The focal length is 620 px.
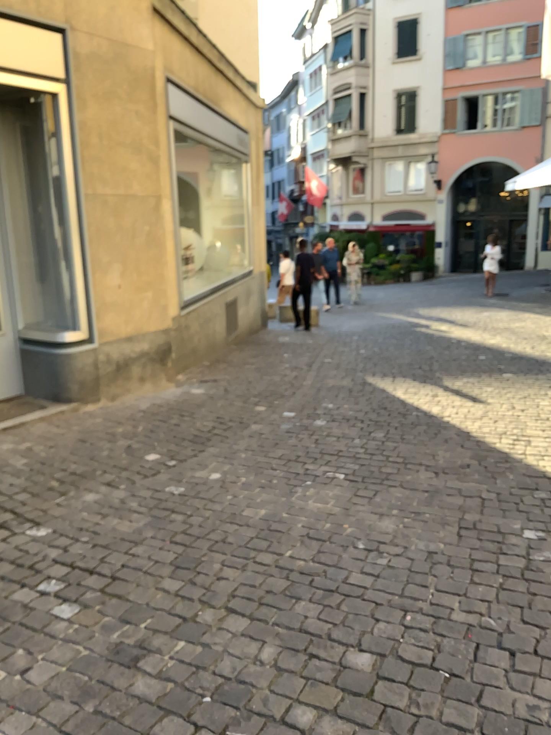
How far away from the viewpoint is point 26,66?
4344 millimetres

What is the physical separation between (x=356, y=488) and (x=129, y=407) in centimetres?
225

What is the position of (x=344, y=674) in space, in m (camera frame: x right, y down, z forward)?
(0.22, 0.99, 1.94)

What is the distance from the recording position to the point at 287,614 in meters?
2.25

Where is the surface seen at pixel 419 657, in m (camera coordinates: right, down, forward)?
(0.47, 0.97, 2.02)

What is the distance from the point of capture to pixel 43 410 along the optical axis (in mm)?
4812

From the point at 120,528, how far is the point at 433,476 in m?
1.79

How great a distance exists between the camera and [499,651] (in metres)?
2.06

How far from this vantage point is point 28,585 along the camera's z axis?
2443mm

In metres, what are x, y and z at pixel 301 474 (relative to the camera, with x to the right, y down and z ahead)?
(0.16, 0.67, 3.65)

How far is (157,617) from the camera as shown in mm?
2232

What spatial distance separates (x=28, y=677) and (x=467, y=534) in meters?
1.93

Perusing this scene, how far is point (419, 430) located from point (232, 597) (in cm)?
246

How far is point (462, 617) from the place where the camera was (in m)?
2.24

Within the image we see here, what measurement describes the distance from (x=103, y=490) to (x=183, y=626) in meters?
1.35

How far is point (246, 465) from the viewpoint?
12.4ft

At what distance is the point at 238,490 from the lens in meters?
3.38

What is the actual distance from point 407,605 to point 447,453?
1.83 m
